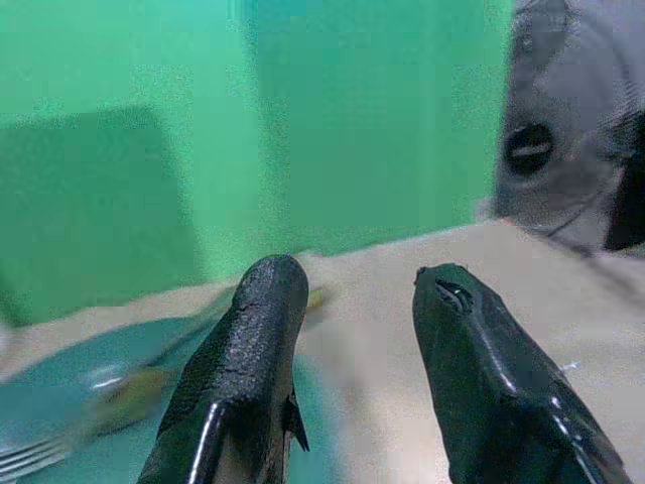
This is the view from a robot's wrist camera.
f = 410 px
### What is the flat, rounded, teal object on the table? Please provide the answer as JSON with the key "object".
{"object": "plate"}

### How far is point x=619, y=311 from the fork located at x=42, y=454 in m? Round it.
0.42

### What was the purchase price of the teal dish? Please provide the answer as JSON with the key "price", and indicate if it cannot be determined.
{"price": "cannot be determined from the photo"}

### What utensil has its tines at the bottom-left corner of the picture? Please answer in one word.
Fork

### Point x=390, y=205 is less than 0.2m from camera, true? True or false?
False

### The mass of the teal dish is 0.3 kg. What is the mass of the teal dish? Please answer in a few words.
0.3 kg

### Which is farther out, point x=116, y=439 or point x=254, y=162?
point x=254, y=162

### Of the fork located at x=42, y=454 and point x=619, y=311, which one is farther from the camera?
point x=619, y=311

